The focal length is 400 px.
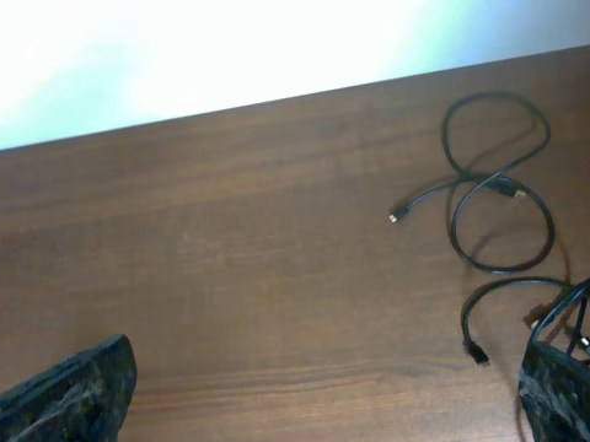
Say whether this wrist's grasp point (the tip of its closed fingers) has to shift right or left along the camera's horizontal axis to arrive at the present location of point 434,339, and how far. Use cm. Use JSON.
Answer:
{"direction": "right", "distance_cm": 16.3}

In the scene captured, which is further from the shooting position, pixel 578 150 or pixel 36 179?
pixel 36 179

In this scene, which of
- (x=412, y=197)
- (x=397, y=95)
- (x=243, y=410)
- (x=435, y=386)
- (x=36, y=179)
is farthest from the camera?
(x=36, y=179)

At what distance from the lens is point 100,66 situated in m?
0.54

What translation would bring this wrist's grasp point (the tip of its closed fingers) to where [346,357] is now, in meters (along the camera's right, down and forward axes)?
(0.055, 0.135, 0.394)

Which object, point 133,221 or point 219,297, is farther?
point 133,221

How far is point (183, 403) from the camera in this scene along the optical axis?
1.666ft

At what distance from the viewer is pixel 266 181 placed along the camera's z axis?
0.59 metres

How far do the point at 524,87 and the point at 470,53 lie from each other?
9.6 cm

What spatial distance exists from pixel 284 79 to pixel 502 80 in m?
0.33

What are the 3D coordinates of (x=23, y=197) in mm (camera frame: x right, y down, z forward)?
(-416, -37, 651)

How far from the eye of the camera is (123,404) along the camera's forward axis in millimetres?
95

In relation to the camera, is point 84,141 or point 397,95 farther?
point 84,141

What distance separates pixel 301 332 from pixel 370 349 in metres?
0.09

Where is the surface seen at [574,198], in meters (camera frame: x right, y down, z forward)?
(0.372, -0.030, 0.496)

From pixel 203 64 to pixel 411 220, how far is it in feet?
1.15

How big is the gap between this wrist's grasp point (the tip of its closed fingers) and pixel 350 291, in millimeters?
427

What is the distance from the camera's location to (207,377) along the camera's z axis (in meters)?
0.51

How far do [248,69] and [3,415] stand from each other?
551mm

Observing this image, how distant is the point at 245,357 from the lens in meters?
0.51

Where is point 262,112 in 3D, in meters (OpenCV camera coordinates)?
(-0.049, -0.168, 0.624)

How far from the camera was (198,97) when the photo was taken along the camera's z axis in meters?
0.61

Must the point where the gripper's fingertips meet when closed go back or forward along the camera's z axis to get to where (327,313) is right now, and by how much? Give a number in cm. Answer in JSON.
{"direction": "forward", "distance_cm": 41.5}

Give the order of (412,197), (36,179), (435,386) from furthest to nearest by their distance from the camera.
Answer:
(36,179)
(412,197)
(435,386)

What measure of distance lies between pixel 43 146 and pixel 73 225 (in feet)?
0.52

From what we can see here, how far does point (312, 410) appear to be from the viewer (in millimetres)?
477

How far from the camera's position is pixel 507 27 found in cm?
51.8
